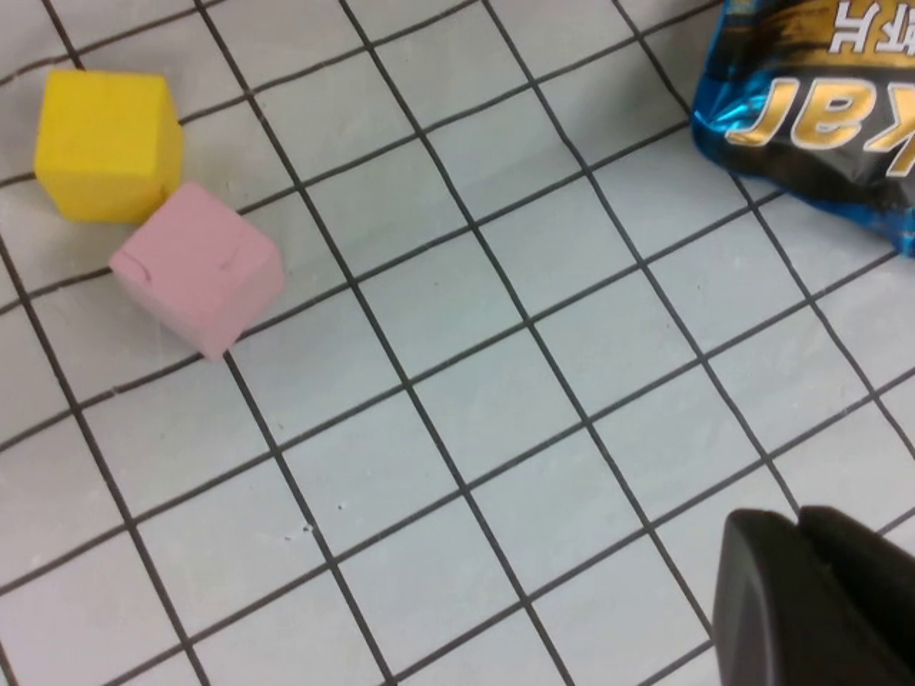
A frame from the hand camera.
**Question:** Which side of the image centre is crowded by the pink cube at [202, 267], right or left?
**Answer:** left

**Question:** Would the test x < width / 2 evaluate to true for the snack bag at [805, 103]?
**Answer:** no

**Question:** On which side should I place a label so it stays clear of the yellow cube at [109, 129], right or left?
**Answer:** right

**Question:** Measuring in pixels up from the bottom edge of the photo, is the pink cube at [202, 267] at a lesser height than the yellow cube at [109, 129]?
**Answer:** yes

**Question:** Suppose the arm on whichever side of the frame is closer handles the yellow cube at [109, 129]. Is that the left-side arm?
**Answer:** yes

